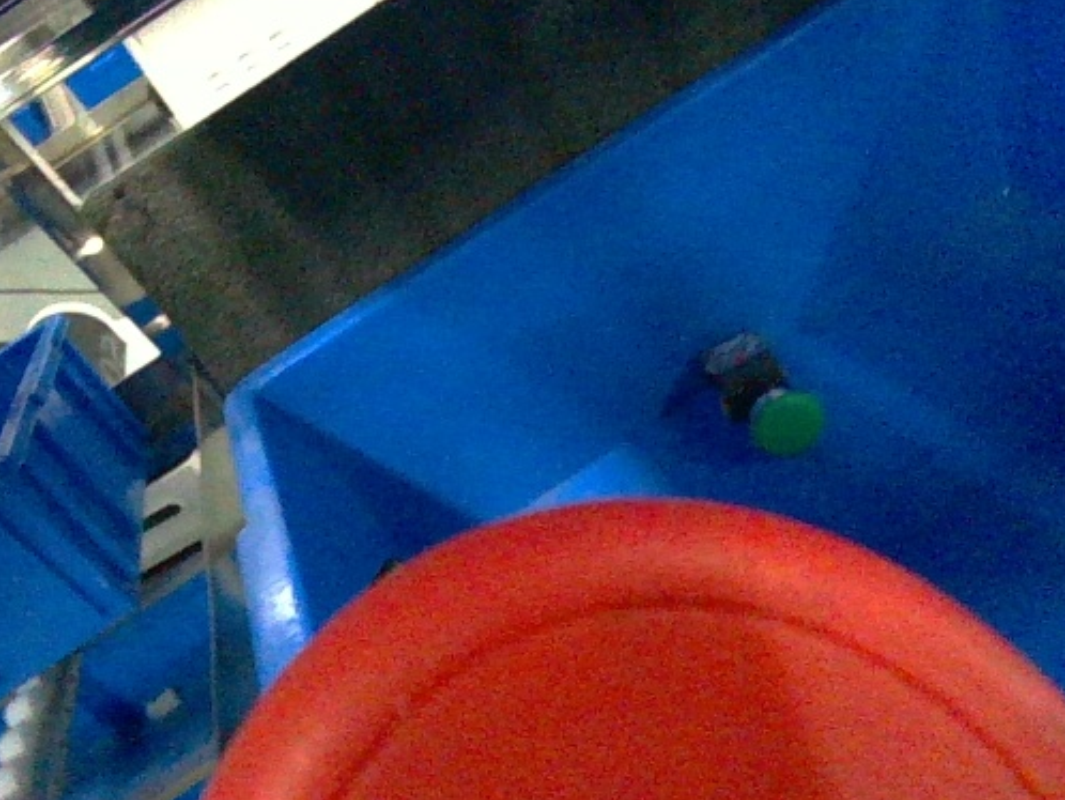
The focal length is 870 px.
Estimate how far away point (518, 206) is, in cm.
42.0
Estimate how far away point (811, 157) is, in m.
0.461
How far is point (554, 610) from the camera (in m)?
0.108
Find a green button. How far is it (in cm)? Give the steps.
Pixel: (785, 418)
Edge pixels: (751, 424), (822, 424)
Size in pixels = 822 - 751 = 71 px
Actual size ≈ 3.7 cm
Depth = focal length * actual size / size in pixels = 870 * 3.7 / 71 = 45.3 cm
